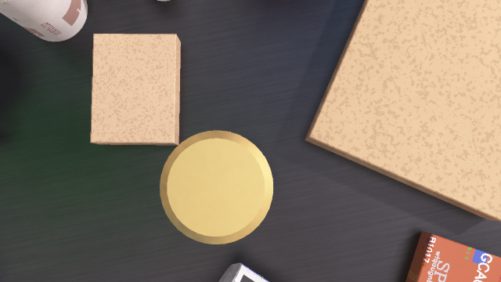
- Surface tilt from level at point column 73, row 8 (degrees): 90
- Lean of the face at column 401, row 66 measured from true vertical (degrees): 90
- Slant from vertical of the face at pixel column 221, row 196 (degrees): 90
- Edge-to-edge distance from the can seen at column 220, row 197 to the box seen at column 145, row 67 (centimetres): 2
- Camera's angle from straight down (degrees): 4
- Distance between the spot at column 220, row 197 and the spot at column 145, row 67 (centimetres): 15
